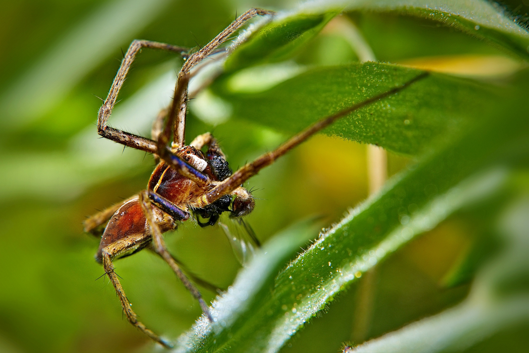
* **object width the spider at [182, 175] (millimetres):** 21
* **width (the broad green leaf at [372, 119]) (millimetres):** 7
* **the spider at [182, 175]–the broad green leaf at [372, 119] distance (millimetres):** 21
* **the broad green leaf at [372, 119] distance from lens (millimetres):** 49
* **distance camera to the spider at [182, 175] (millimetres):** 57
